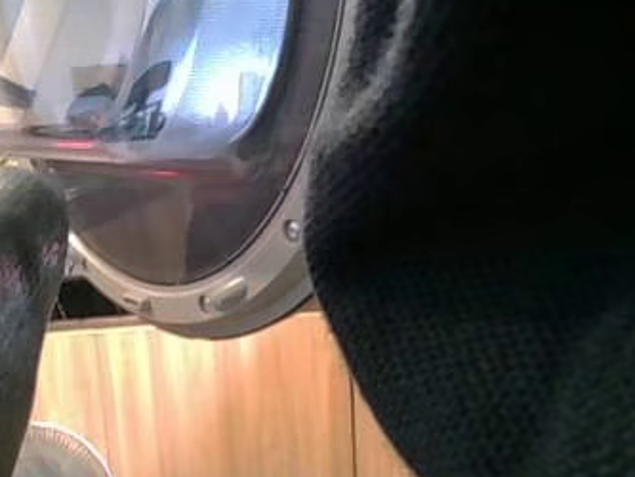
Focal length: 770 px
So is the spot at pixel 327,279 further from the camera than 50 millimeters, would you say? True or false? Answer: True
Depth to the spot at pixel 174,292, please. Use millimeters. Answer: Approx. 400 millimeters
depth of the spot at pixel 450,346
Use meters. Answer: Approx. 0.074 meters
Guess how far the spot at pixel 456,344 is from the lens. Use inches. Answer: Approx. 2.9 inches
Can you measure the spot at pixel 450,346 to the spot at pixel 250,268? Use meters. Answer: Approx. 0.295 meters
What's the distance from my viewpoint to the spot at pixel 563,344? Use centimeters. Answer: Approx. 7.0 centimeters
